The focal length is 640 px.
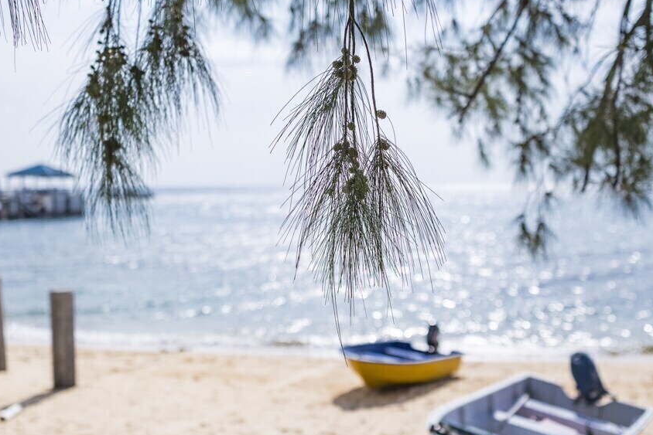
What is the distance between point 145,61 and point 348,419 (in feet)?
17.8

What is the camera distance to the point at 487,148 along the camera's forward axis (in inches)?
161

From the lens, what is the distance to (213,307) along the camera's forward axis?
16200 mm

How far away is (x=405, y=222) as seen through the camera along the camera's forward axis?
1.22 meters

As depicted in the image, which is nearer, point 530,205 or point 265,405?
point 530,205

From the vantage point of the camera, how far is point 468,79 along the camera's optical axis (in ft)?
13.3

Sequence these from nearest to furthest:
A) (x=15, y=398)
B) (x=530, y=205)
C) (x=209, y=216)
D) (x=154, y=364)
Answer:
(x=530, y=205) → (x=15, y=398) → (x=154, y=364) → (x=209, y=216)

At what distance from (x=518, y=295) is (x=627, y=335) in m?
5.04

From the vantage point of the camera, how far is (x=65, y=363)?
717cm

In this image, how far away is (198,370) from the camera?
28.7ft

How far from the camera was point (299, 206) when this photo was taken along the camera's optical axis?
3.99 feet

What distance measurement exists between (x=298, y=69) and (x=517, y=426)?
3.39 m

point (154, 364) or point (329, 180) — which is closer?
point (329, 180)

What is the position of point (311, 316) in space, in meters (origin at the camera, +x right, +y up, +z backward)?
(-0.34, -2.25, -14.46)

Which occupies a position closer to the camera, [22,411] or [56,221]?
[22,411]

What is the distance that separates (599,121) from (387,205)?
233cm

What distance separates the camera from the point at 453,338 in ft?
42.2

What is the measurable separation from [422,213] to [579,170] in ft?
9.37

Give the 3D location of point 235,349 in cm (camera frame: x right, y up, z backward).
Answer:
(-161, -235, -1136)

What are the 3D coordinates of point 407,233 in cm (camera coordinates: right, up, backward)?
(15, -3, -121)

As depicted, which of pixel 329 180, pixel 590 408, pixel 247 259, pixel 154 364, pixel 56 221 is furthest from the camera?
pixel 56 221

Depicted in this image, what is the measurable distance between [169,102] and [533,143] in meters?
2.80

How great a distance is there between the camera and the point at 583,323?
1374 centimetres
